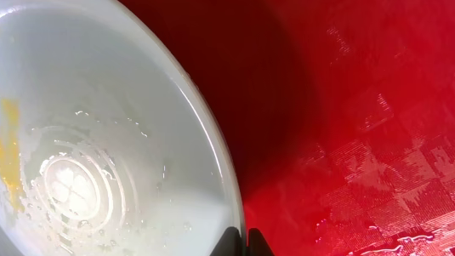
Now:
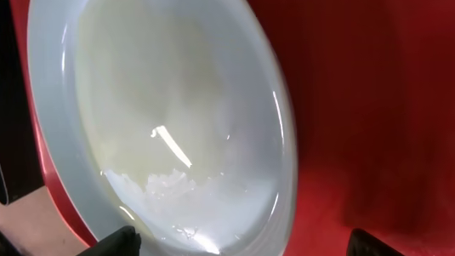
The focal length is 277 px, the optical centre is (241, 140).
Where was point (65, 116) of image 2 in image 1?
out of view
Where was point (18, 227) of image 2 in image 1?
out of view
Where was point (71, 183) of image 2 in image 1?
out of view
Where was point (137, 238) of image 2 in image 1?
on the gripper
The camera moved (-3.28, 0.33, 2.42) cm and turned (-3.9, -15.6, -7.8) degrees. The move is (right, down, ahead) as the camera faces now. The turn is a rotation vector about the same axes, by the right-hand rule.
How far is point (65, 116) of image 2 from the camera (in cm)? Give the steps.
In image 1: out of view, so can't triangulate
Depth ~ 17.3 cm
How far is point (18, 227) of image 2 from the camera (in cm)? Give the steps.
In image 1: out of view, so can't triangulate
Depth ~ 40.1 cm
